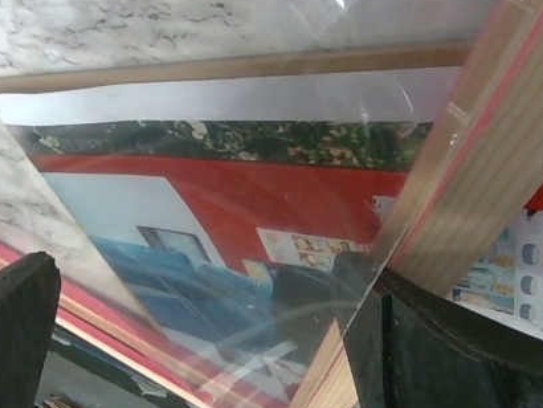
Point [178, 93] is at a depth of 0.147 meters.
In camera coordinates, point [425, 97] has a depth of 0.118 meters.
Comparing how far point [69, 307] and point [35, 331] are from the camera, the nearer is point [35, 331].
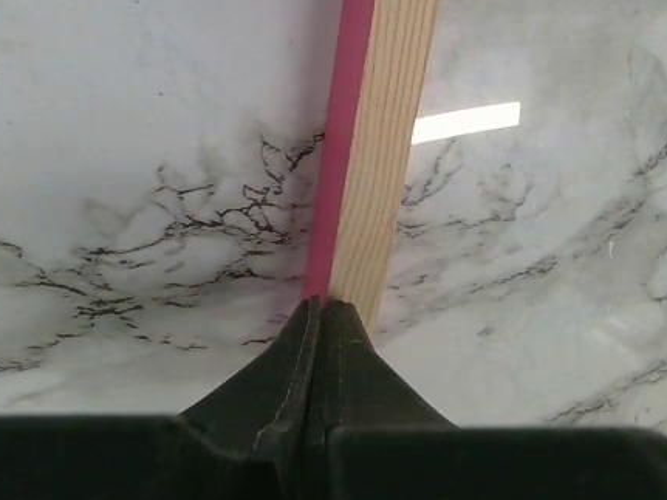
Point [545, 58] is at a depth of 0.160 meters.
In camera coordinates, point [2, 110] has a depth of 0.126 meters.
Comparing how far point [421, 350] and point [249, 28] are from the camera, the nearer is point [249, 28].
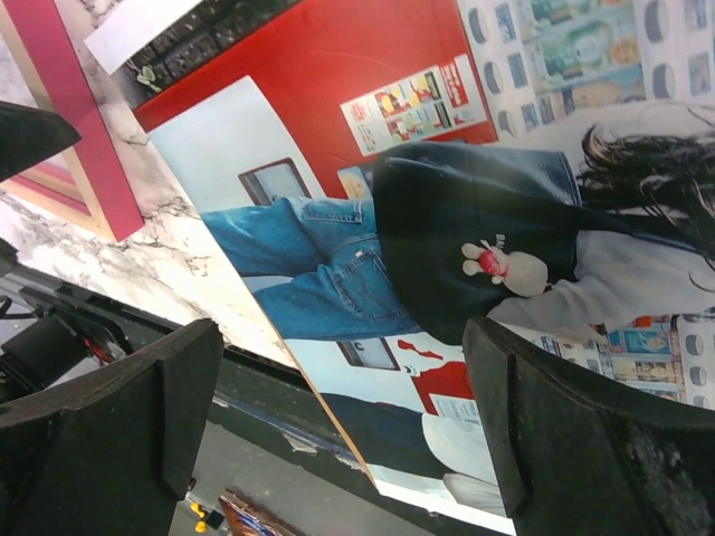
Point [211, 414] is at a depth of 0.424 meters.
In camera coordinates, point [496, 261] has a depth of 0.141 meters.
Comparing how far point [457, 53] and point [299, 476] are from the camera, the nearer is point [457, 53].
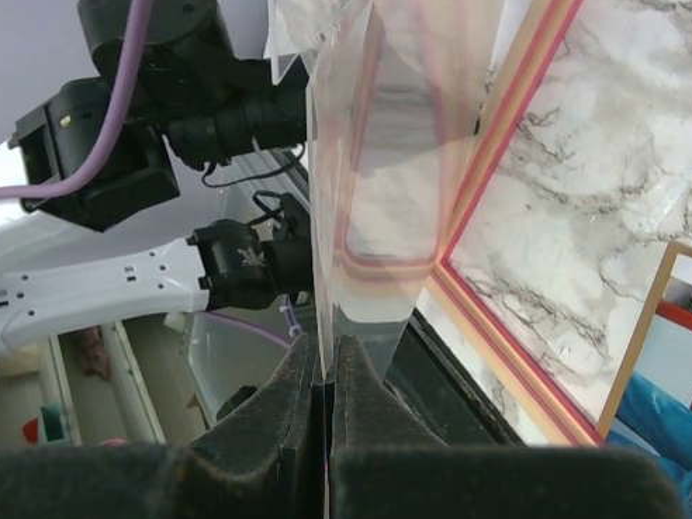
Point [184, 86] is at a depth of 0.303 meters.
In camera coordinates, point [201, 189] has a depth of 0.860 meters.
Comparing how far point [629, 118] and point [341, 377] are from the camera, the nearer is point [341, 377].
